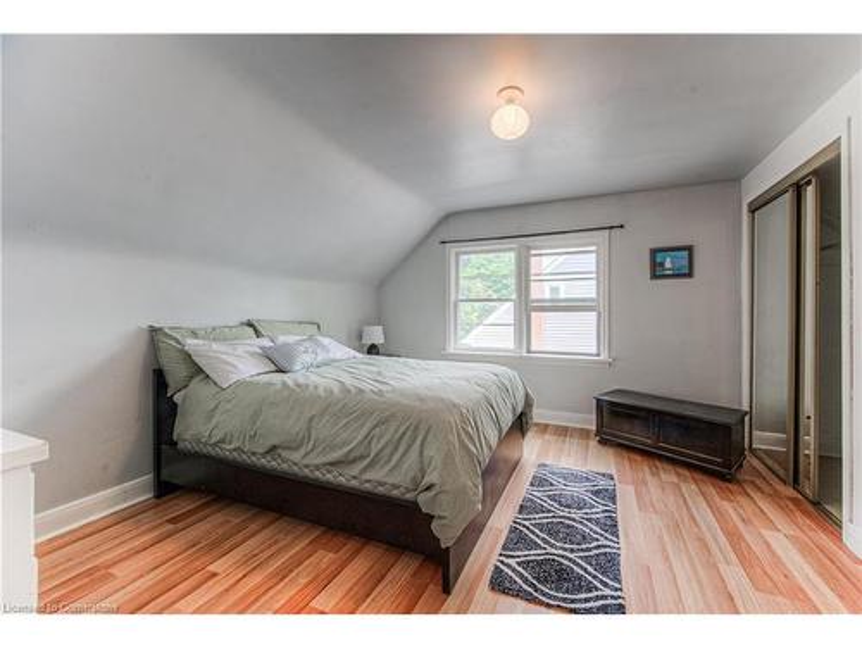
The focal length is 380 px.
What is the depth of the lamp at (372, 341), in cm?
444.1
